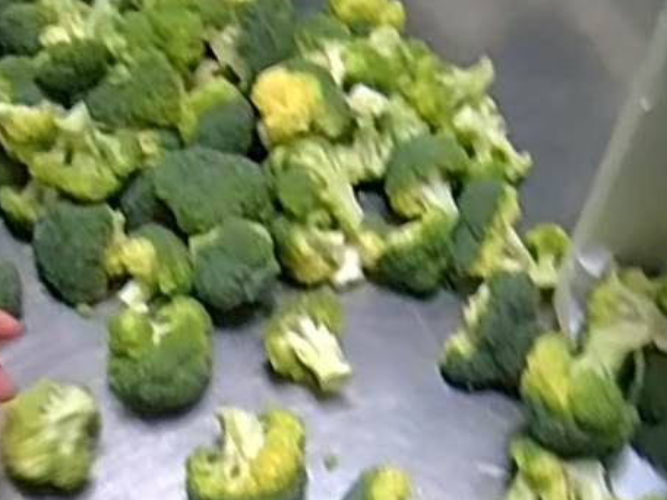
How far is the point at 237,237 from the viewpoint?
54.3 centimetres

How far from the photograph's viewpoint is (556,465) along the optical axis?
492 millimetres

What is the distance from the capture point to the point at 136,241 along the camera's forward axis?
0.561 m

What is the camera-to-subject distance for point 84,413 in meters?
0.500

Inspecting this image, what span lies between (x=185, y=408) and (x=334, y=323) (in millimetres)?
91

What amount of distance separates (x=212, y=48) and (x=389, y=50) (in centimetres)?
11.4

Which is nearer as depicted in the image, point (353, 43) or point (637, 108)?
point (637, 108)

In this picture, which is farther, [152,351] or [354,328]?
[354,328]

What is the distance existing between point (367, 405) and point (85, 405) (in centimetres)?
14.7

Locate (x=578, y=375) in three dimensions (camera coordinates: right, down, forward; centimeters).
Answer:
(11.3, 5.8, 47.9)

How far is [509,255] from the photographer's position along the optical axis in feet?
1.920

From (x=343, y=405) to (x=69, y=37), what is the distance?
26.0 cm

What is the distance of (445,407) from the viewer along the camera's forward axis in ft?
1.813

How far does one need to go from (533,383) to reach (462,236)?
125 mm

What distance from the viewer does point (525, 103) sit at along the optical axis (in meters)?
0.756

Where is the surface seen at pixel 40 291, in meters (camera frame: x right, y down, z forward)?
(-0.166, 0.024, 0.583)

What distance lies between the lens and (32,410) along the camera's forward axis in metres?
0.494

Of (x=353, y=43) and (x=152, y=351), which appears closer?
(x=152, y=351)

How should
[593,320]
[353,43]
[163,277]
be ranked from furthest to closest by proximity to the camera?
[353,43] → [163,277] → [593,320]

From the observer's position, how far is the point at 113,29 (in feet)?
1.933

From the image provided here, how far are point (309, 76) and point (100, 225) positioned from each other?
15.0 centimetres

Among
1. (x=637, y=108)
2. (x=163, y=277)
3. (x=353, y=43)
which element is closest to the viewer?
(x=637, y=108)

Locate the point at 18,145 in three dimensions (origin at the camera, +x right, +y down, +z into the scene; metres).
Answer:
(-0.171, -0.057, 0.557)
